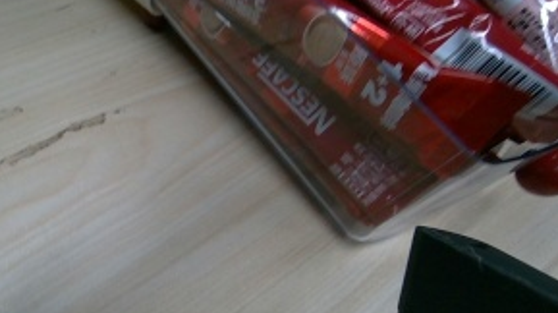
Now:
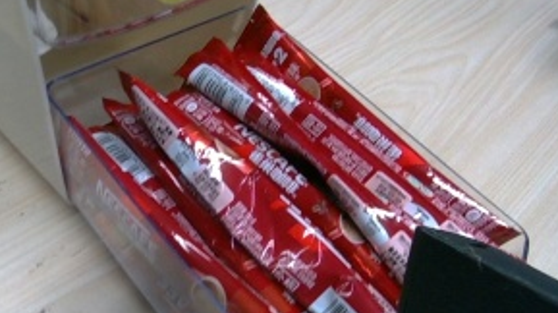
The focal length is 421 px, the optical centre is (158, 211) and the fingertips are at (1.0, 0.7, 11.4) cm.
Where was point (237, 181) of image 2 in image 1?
out of view
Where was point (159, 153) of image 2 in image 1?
out of view
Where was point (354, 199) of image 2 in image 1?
out of view
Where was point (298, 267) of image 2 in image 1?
[423, 12]
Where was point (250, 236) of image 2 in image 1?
out of view
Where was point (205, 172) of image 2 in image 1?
out of view
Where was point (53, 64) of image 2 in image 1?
out of view
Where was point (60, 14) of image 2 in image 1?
out of view
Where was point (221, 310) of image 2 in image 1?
[338, 44]
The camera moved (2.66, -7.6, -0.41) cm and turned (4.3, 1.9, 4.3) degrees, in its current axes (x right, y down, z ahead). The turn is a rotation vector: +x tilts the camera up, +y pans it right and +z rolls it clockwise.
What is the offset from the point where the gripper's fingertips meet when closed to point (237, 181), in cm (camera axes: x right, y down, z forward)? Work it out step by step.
Same point in image 1: out of view, so can't triangulate
Depth ≈ 14.9 cm
Right of the camera = (x - centre x) × depth / focal length = (237 - 158) × 14.9 / 421 = 2.8 cm
Down from the camera = (y - centre y) × depth / focal length = (181 - 211) × 14.9 / 421 = -1.1 cm
From the fingertips = (right, down, depth) - fingertips = (2.8, -1.1, 14.9) - (1.0, 0.7, 11.4) = (1.8, -1.8, 3.5) cm
If I closed now, would that point be between the fingertips? no
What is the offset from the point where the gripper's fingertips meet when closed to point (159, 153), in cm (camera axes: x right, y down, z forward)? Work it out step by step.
Same point in image 1: out of view, so can't triangulate
Depth ≈ 17.3 cm
Right of the camera = (x - centre x) × depth / focal length = (159 - 158) × 17.3 / 421 = 0.0 cm
Down from the camera = (y - centre y) × depth / focal length = (153 - 211) × 17.3 / 421 = -2.4 cm
From the fingertips = (right, down, depth) - fingertips = (0.0, -2.4, 17.3) - (1.0, 0.7, 11.4) = (-1.0, -3.1, 5.9) cm
If I closed now, would that point be between the fingertips? no
